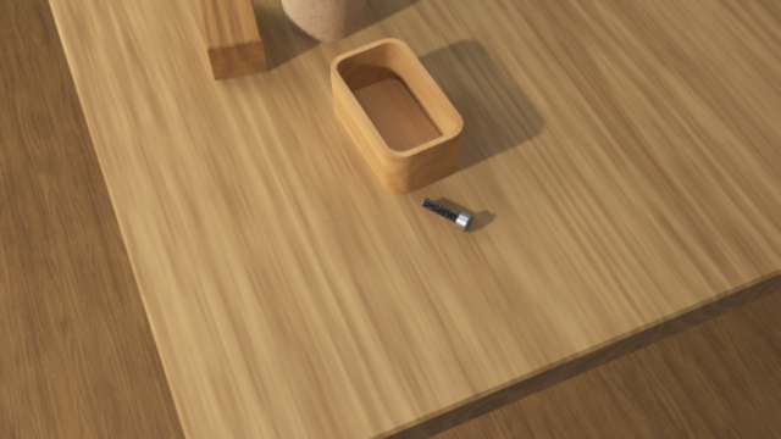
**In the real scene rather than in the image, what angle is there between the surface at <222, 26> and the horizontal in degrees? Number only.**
0

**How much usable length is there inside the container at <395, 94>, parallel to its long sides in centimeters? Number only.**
8.1

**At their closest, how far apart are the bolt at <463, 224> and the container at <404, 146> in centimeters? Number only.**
1.1

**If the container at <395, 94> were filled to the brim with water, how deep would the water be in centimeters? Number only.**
3.2

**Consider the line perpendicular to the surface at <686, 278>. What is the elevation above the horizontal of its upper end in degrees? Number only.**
90

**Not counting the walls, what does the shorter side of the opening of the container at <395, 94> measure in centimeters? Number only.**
4.4

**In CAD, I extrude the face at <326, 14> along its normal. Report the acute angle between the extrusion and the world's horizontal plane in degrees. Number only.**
3

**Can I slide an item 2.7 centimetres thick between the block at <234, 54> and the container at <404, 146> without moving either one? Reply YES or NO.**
YES

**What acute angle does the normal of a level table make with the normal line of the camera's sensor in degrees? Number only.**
35

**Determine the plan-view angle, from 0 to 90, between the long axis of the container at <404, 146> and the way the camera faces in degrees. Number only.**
27

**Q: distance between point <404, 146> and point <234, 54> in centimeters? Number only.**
12.4

